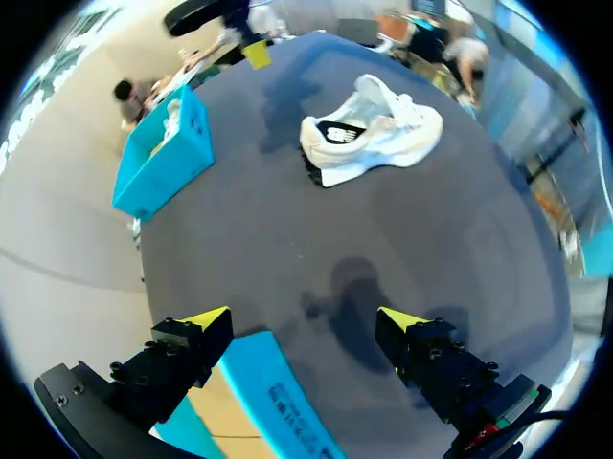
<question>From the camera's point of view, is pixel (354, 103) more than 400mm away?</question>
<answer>No</answer>
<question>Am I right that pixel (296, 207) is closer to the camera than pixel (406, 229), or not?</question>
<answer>No</answer>
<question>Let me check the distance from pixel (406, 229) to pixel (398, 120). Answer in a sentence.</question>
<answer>I get 172mm.</answer>
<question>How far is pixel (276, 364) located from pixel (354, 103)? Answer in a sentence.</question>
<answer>I'd say 430mm.</answer>
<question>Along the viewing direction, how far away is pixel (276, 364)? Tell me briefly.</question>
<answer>Maybe 255mm.</answer>
